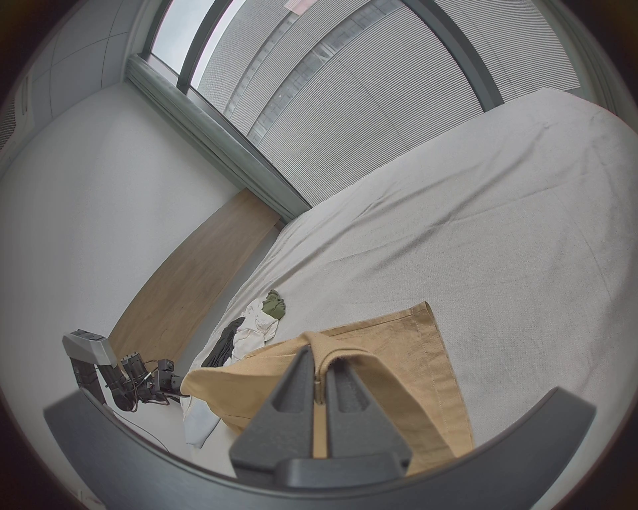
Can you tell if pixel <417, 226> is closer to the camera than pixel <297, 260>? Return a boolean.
true

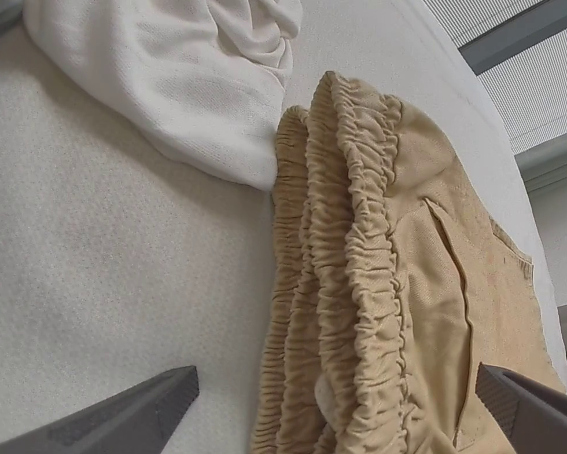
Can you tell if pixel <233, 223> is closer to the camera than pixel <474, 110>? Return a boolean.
true

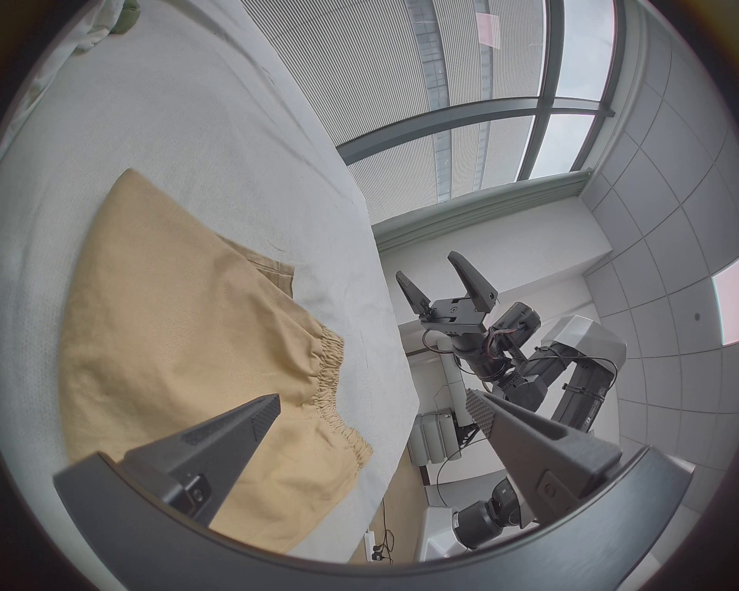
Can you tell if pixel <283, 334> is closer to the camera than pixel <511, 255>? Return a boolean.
true

